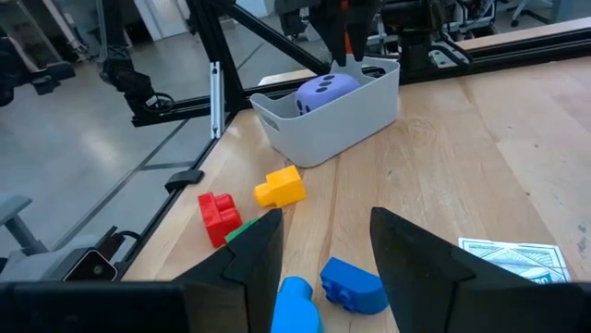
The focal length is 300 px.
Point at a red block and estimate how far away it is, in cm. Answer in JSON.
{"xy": [220, 214], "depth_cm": 33.1}
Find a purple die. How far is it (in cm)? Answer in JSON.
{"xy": [323, 89], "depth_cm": 39.8}
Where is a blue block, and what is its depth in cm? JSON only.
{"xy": [354, 288], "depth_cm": 21.9}
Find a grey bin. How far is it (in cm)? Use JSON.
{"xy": [312, 135], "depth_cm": 38.1}
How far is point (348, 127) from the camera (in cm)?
39.8
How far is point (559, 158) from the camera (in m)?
0.311
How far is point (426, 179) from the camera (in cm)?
33.6
